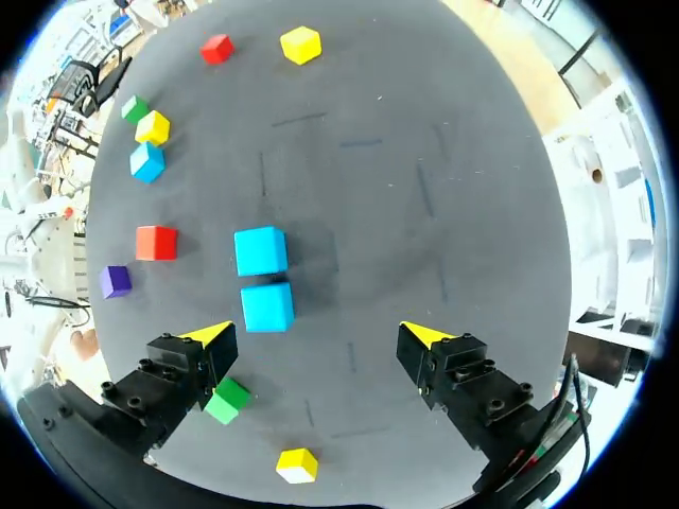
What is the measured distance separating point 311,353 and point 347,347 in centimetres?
3.0

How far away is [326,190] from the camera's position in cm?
17.3

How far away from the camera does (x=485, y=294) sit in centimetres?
15.8

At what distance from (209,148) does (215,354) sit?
18.9 centimetres

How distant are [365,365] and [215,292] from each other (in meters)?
0.141

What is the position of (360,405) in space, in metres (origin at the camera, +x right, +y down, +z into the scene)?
(0.031, 0.140, 0.161)

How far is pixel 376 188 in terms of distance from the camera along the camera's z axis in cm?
17.0

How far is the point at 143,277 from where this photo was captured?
18.5cm

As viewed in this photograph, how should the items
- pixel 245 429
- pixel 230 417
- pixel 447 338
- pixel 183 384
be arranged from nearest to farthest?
pixel 183 384, pixel 447 338, pixel 230 417, pixel 245 429

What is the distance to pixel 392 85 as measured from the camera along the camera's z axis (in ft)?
0.569

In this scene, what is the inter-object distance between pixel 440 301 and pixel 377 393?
9.6cm

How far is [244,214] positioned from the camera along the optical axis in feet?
0.583

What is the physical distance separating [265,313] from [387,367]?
0.356 feet

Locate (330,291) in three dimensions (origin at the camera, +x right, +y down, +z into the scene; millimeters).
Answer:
(4, 33, 169)

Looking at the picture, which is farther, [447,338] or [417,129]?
[417,129]

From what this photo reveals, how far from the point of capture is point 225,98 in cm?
18.7

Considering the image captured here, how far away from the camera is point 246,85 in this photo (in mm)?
186

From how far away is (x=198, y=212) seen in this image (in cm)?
18.1

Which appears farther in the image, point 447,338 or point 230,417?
point 230,417

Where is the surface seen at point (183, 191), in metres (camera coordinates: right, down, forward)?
(-0.140, -0.055, 0.184)

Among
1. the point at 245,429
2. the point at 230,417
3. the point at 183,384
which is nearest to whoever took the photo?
the point at 183,384

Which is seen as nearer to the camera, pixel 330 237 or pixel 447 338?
pixel 447 338

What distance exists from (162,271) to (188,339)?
6.02 inches
